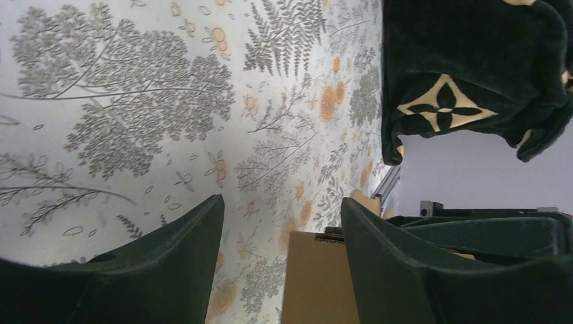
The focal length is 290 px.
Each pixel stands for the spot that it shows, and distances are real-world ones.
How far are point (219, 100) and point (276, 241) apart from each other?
0.17 meters

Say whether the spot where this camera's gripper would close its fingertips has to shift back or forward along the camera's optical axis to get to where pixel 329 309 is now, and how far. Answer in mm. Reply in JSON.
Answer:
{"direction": "forward", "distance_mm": 21}

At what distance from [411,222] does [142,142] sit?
189 millimetres

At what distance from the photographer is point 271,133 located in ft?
0.92

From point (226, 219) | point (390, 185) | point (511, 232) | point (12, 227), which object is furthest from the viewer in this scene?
point (390, 185)

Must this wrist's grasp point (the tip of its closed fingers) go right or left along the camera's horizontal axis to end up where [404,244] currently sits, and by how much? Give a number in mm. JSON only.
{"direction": "right", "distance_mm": 36}

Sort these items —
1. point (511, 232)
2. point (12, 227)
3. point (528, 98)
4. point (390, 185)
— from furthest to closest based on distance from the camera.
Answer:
point (390, 185) > point (528, 98) > point (511, 232) > point (12, 227)

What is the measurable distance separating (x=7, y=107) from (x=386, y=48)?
1.796 feet

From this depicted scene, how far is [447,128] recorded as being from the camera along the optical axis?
56.3 centimetres

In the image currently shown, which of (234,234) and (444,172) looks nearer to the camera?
(234,234)

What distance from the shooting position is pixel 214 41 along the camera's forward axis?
206 millimetres

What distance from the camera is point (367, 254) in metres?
0.10

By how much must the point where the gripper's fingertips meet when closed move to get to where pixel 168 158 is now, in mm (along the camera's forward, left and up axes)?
(38, 75, 23)

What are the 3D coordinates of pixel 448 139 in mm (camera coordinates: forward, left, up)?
(725, -403, 65)

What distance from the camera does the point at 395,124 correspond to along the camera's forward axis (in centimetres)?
59.2

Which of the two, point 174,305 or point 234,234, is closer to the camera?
point 174,305

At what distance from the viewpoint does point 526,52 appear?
45.5 cm

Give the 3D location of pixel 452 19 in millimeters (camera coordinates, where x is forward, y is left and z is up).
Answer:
(456, -261, 231)

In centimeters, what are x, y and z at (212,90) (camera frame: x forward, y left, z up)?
(21.1, 5.5, 5.4)

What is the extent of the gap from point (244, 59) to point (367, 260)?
0.19 meters

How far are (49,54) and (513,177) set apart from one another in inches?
33.32

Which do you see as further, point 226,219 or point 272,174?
point 272,174

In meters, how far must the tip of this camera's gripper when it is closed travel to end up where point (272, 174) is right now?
0.14

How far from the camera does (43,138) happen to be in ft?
0.43

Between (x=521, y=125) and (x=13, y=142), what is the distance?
2.326 ft

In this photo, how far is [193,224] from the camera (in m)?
0.10

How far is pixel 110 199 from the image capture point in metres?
0.16
